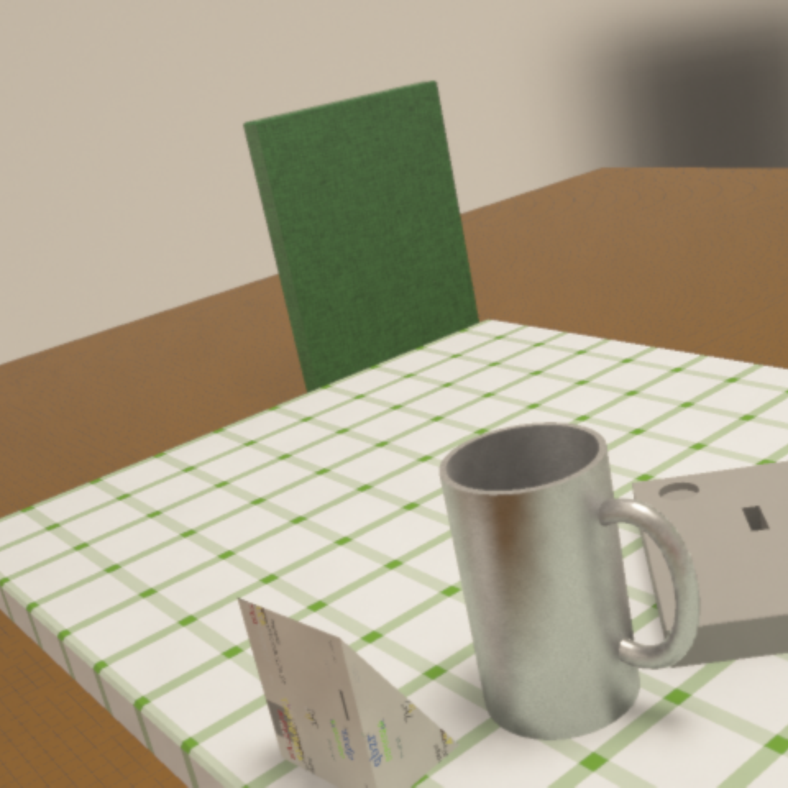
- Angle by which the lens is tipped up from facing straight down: 71°
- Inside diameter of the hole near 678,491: 22 mm
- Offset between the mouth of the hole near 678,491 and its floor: 5 mm
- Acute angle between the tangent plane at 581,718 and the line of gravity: 0°
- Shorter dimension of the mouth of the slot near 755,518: 9 mm
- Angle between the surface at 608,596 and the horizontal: 90°
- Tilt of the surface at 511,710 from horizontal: 90°
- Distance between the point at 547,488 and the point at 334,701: 118 mm
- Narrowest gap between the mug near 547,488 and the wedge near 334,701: 19 mm
